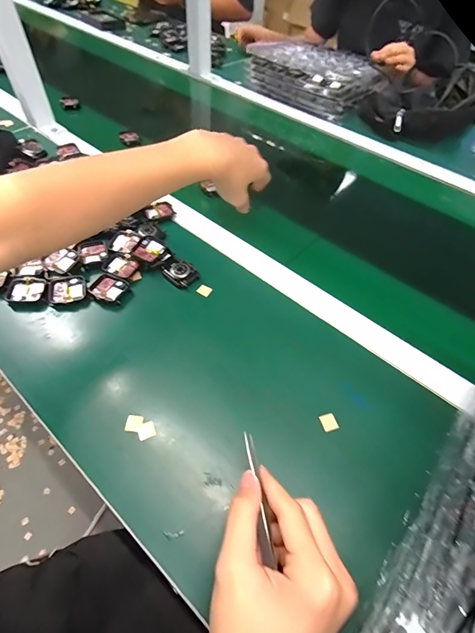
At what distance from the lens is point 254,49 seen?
79.6cm

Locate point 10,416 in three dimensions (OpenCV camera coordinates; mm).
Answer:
(-713, 314, 1055)

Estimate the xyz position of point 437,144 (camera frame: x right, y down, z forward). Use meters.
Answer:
(0.469, -0.404, 0.787)

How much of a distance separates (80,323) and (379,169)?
0.798 metres

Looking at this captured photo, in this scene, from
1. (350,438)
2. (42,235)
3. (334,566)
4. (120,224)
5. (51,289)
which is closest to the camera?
(334,566)

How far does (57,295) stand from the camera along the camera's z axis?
0.413 m

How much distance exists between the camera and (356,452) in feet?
1.171

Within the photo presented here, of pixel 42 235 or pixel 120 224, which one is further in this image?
pixel 120 224

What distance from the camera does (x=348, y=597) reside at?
20.8cm

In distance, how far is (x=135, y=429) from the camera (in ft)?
1.080

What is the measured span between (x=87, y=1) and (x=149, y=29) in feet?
0.970

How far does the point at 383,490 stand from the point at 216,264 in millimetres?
320

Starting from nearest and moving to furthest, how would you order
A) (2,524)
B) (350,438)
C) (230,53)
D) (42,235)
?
(42,235), (350,438), (2,524), (230,53)

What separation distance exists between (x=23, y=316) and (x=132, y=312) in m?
0.129

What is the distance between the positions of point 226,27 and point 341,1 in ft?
1.983

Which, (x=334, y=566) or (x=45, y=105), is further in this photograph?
(x=45, y=105)

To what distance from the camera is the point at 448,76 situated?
2.445 feet

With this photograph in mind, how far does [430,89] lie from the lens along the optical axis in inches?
28.28

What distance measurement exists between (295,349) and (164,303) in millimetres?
179

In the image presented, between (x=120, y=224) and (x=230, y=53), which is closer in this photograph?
(x=120, y=224)

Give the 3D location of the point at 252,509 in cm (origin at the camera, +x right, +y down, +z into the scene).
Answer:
(1.1, 13.9, 24.2)

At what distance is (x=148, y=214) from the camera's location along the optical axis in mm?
511

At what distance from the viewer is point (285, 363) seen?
42.6cm
